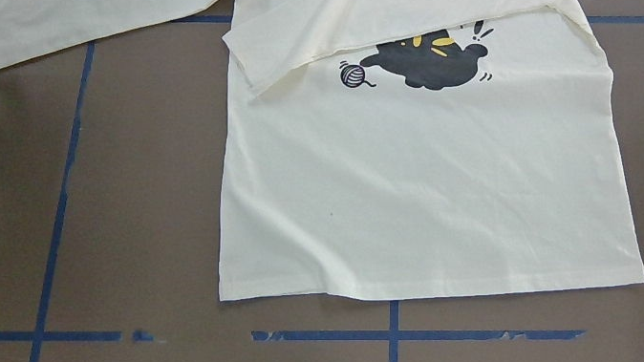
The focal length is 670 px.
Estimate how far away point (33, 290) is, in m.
0.768
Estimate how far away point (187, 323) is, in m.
0.760
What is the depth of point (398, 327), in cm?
76.0
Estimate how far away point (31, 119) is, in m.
0.842
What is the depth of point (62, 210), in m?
0.802
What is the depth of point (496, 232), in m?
0.791
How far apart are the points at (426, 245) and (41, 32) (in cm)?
57.8
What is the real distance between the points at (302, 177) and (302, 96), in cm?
10.6
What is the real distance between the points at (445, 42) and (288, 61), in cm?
20.8
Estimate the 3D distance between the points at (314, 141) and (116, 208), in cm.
24.9
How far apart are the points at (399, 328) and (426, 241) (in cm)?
10.2
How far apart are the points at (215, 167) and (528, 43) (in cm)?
43.3
